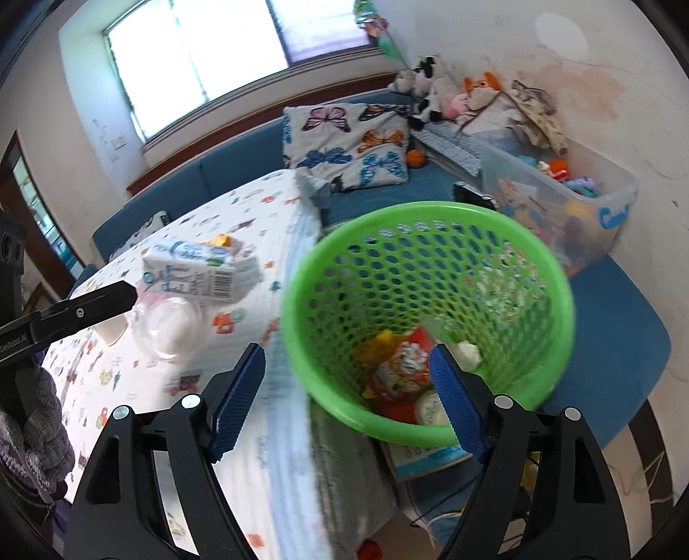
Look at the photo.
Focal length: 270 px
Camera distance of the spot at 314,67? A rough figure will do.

approx. 146cm

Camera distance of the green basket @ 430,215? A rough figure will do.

approx. 31cm

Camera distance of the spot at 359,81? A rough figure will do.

approx. 126cm

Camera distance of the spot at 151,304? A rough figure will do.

approx. 27cm

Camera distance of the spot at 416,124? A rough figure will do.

approx. 106cm

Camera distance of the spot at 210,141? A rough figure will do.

approx. 132cm

